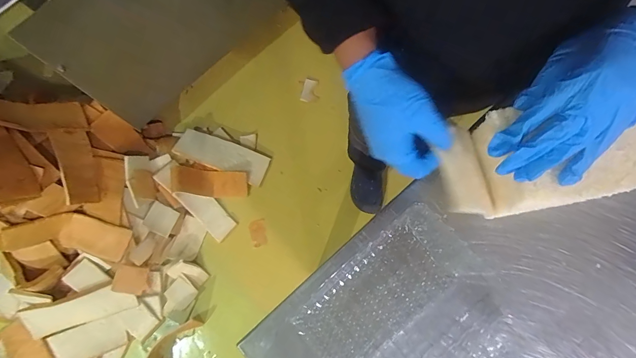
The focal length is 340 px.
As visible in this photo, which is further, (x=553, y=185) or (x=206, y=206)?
(x=206, y=206)

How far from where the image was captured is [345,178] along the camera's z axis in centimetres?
127.2

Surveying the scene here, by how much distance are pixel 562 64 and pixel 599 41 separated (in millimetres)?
29

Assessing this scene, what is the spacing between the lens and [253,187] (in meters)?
1.283

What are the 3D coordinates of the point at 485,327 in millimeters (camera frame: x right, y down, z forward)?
(192, 171, 393)

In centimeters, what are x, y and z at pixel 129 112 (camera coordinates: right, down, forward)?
(-64.4, -22.8, 115.2)

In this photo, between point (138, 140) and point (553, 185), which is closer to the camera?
point (553, 185)

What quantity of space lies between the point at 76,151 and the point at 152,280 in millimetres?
492

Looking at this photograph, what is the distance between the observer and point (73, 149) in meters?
1.044

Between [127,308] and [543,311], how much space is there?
4.023 feet

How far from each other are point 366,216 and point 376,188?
0.112 metres

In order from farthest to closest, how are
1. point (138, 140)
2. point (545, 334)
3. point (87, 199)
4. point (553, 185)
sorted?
point (138, 140) > point (87, 199) > point (545, 334) > point (553, 185)

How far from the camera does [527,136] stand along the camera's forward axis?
0.316m

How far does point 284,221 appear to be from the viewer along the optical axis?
4.102 ft

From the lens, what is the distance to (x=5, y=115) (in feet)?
3.106

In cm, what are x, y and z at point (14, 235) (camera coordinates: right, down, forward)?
(-84.6, 15.8, 93.8)

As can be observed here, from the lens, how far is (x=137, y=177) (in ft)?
3.717

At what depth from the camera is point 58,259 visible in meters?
1.131

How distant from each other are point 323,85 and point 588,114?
1099 millimetres

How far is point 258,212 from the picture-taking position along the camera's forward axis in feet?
4.141

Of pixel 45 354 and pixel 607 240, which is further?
pixel 45 354

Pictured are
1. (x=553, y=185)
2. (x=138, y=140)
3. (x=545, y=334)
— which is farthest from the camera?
(x=138, y=140)

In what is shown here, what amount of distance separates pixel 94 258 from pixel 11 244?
23.2 centimetres
